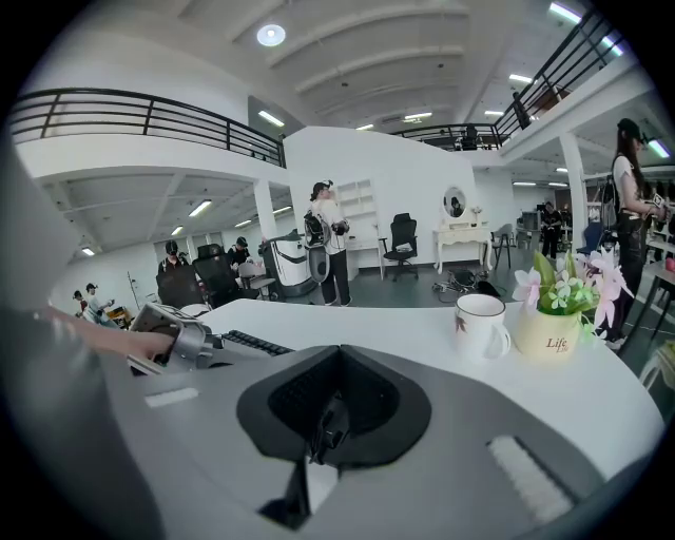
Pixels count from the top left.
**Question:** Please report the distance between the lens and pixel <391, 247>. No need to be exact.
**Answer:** Roughly 3.0 metres

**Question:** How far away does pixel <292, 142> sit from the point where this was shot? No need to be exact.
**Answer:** Roughly 3.2 metres

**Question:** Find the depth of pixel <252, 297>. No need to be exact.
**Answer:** Roughly 1.7 metres

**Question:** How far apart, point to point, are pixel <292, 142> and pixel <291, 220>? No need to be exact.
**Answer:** Roughly 3.2 metres

